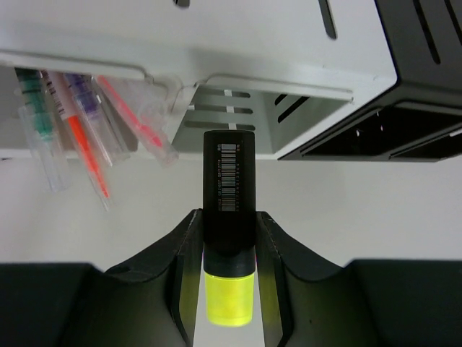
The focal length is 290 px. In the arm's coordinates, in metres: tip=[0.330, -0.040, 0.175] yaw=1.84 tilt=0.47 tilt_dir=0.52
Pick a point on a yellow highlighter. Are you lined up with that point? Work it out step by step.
Yellow highlighter: at (229, 213)
Where the gripper would land: (228, 212)
Offset right in the picture: about 0.000 m
Offset up in the picture: about 0.020 m
Picture right, in the arm's axes = (cos(yaw), sin(yaw)) = (cos(1.84), sin(1.84)) = (-0.266, 0.964)
Picture up, in the arm's axes = (-sin(yaw), cos(yaw)) = (-0.964, -0.266)
Move = offset right * picture right + offset up * picture up = 0.000 * (-0.266, 0.964) + 0.020 * (-0.964, -0.266) = (-0.019, -0.005) m
Goal = tip + move = (0.330, -0.040) + (-0.019, -0.005) = (0.311, -0.045) m
Length of the move = sqrt((-0.019)^2 + (-0.005)^2) = 0.01965 m
Lined up (within 0.02 m)? 0.01965 < 0.02, so yes
